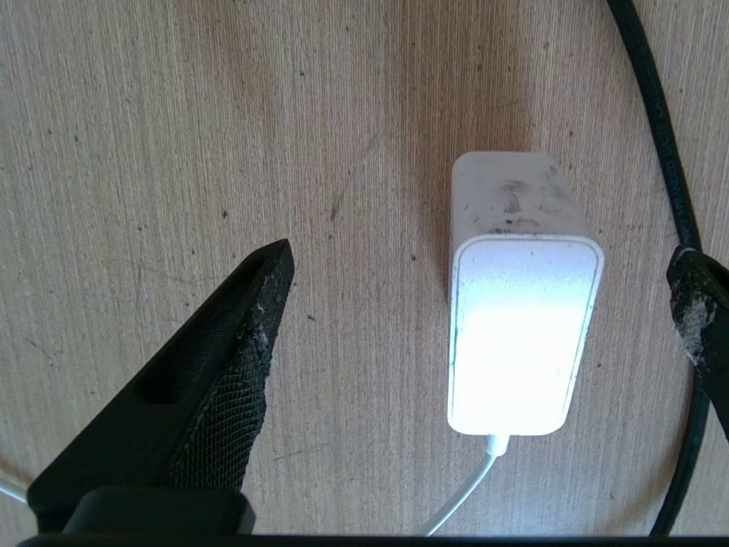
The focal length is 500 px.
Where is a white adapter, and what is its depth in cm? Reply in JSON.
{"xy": [525, 251], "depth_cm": 9.1}
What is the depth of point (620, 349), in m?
0.163
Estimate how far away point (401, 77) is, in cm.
14.1
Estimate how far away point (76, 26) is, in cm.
13.7
